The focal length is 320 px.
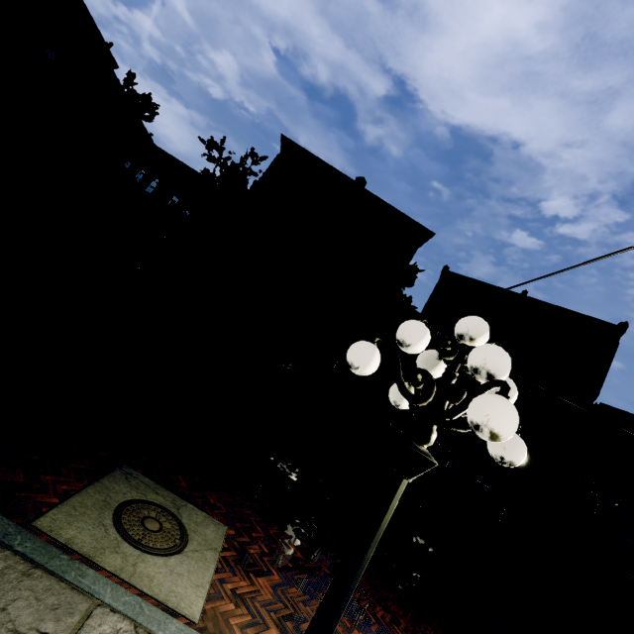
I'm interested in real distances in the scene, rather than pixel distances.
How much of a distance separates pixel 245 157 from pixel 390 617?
49.7ft

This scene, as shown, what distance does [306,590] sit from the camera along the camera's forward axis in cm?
500

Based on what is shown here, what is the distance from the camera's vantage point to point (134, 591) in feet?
10.8

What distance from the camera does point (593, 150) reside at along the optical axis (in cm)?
7331

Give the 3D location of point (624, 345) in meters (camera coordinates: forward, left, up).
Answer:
(71.25, -69.13, -6.35)

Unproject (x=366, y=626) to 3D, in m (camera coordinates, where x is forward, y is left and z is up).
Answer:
(5.04, -0.78, -4.92)

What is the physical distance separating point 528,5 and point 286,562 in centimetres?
11091

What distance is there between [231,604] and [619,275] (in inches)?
3914

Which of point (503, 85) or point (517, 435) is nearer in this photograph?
point (517, 435)

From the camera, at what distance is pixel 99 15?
76.0 meters

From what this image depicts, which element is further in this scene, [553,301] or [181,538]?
[553,301]

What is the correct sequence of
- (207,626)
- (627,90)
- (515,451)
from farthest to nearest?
(627,90) → (207,626) → (515,451)

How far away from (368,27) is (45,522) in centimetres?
10850

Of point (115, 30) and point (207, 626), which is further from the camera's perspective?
point (115, 30)

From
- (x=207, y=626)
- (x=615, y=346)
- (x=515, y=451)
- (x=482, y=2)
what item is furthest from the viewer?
(x=482, y=2)

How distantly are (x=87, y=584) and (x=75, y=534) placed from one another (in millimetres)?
821

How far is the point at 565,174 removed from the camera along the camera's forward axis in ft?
250

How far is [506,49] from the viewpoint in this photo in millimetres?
75375

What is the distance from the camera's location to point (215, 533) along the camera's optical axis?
4.98 meters

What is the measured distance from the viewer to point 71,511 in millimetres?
3760

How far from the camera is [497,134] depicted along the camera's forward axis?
79.8 m

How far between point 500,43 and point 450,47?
11.3 metres

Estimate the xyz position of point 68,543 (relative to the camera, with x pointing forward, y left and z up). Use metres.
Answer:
(3.35, 2.63, -2.39)
